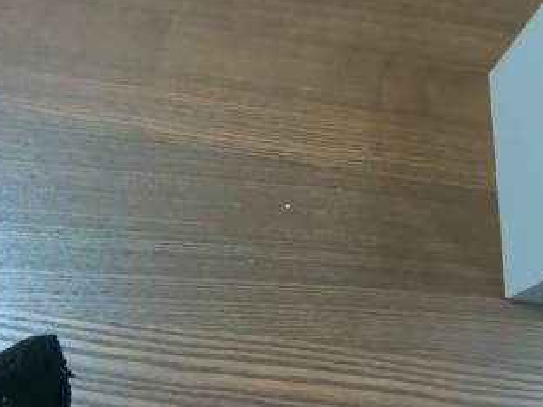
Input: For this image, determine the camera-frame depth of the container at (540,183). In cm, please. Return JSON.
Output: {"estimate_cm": 32.3}
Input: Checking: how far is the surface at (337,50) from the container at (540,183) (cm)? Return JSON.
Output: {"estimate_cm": 18.1}
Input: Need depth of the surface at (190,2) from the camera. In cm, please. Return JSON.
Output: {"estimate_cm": 42.1}
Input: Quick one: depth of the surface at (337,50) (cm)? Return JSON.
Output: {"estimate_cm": 41.8}
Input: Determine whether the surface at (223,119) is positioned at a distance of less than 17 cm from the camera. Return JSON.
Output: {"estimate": false}
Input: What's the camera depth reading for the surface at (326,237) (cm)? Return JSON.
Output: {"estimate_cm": 36.0}
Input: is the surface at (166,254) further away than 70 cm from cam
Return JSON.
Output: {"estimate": false}
